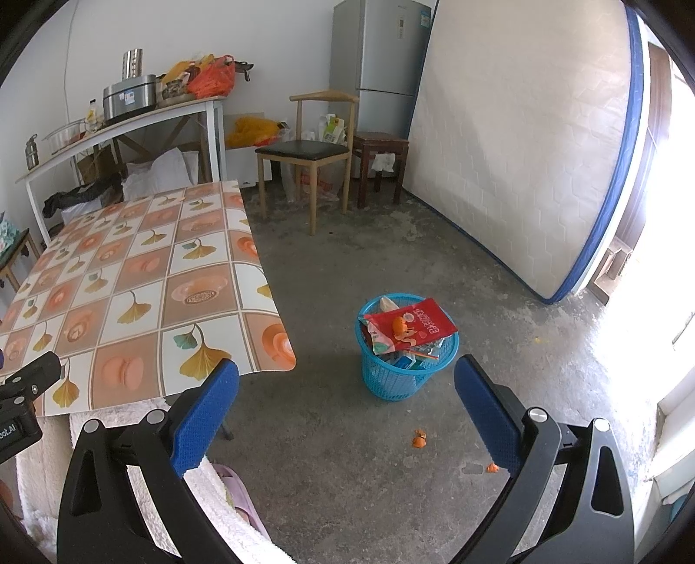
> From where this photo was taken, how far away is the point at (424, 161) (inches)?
64.8
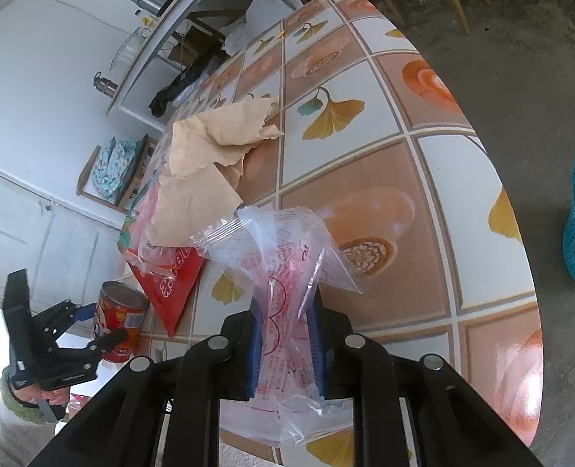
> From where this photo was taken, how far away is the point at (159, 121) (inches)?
49.7
